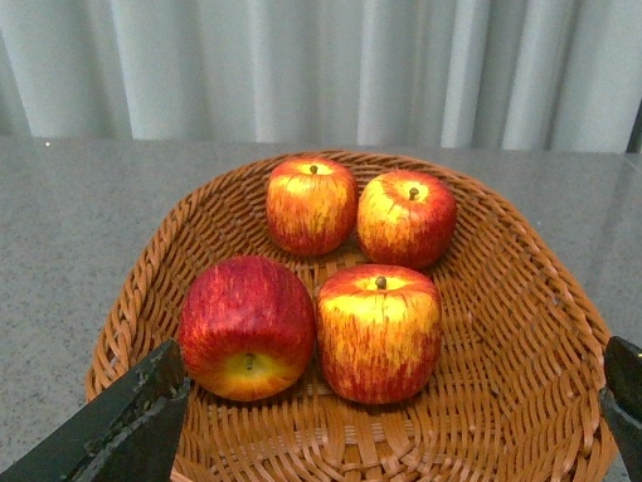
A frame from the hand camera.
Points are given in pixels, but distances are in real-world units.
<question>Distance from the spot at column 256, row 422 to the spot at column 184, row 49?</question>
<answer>Approximately 53.0 centimeters.</answer>
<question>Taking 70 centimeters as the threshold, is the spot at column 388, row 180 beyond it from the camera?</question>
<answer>No.</answer>
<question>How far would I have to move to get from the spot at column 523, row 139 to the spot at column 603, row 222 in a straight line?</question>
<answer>Approximately 20.9 centimeters.</answer>
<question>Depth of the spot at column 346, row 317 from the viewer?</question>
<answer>Approximately 24.2 centimeters.</answer>
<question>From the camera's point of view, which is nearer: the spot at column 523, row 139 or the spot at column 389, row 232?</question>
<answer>The spot at column 389, row 232.</answer>
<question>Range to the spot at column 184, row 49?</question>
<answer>Approximately 64.2 centimeters.</answer>
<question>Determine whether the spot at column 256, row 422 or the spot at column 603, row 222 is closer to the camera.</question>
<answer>The spot at column 256, row 422.</answer>
